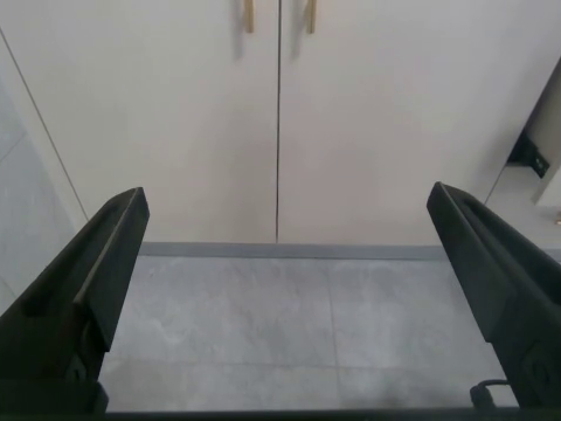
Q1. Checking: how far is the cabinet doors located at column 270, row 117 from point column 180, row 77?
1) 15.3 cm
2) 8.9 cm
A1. 1

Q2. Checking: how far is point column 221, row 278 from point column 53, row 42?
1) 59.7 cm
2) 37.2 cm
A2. 1

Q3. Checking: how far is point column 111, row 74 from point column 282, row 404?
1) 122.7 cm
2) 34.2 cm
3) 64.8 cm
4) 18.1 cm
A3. 3

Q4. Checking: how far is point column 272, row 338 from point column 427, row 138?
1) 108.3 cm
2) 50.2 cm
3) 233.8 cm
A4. 2

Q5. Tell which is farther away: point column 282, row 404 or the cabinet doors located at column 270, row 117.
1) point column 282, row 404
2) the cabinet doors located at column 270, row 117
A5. 1

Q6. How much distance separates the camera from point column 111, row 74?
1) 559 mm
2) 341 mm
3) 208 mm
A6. 1

